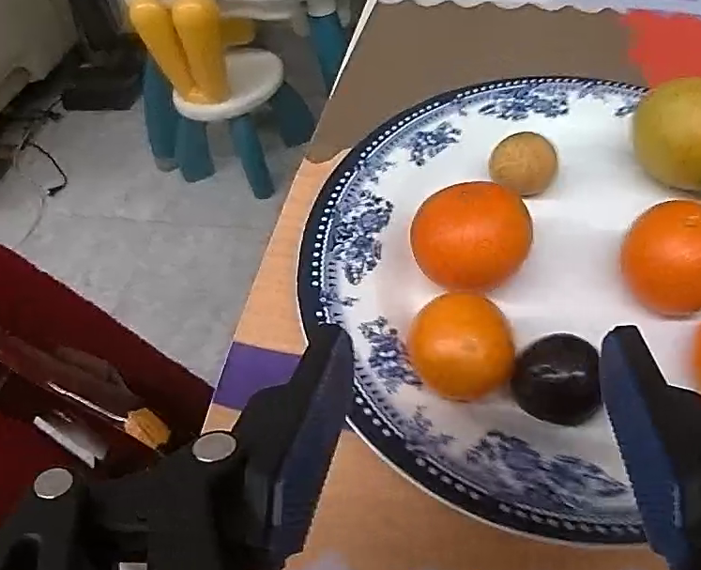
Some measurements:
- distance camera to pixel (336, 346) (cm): 11.8
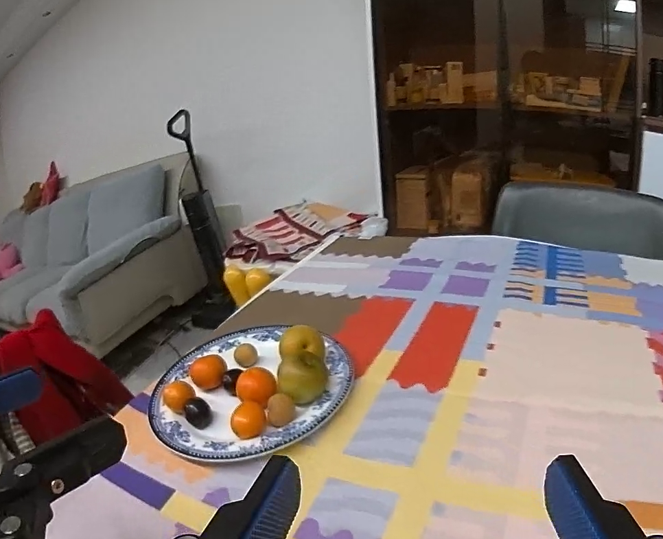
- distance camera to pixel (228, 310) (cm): 209.6
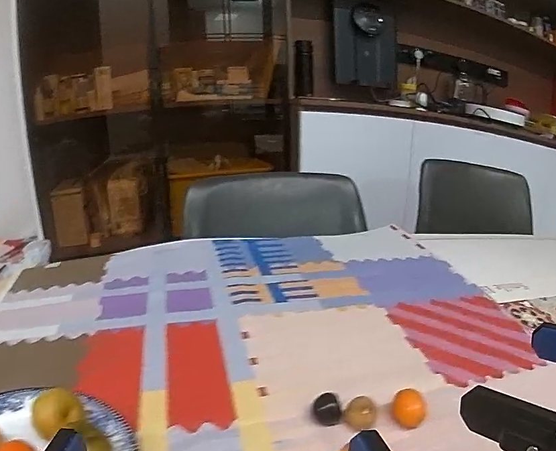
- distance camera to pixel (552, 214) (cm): 156.6
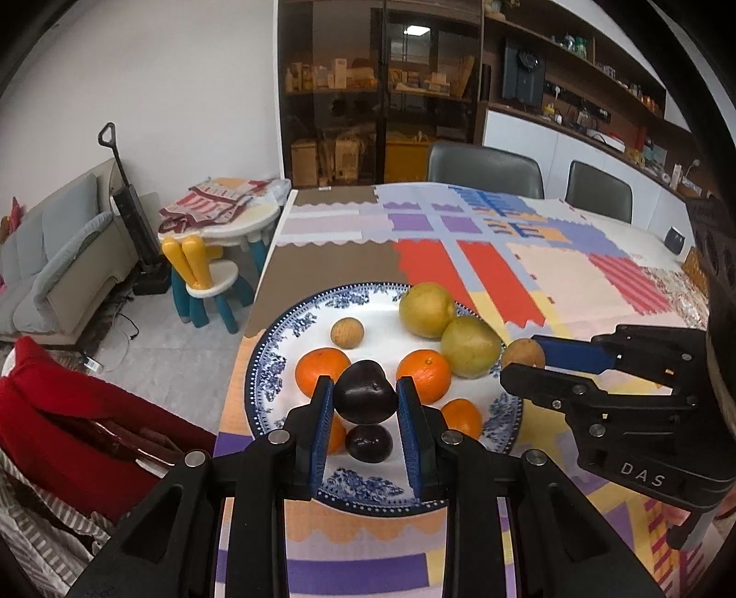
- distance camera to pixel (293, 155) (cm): 108.1
